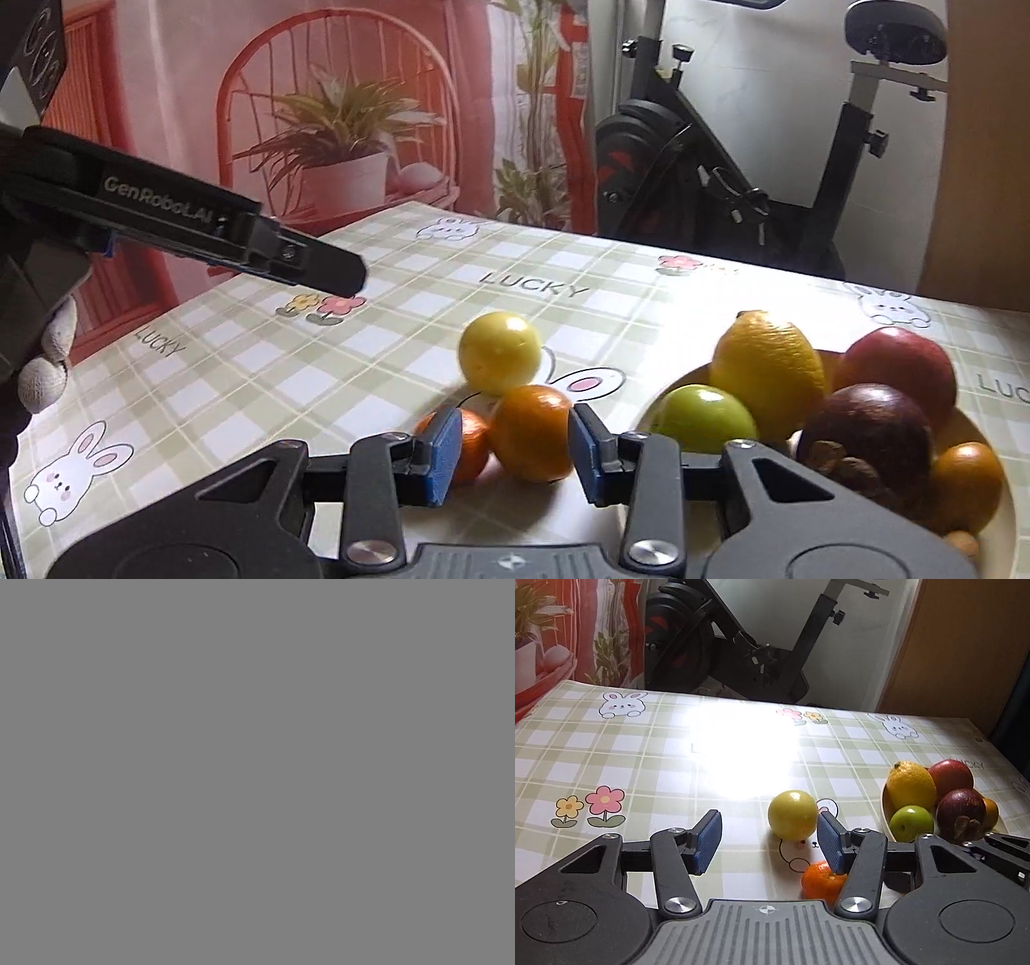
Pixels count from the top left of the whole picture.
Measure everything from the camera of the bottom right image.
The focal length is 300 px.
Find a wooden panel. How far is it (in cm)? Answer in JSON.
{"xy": [974, 597], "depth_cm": 47.6}
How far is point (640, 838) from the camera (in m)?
0.236
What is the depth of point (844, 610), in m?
1.180
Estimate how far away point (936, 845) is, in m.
0.084
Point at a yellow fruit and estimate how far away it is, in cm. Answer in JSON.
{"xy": [793, 814], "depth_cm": 24.5}
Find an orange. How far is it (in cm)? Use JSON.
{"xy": [822, 884], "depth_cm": 20.5}
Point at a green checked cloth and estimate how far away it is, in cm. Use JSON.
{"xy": [634, 757], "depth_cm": 31.7}
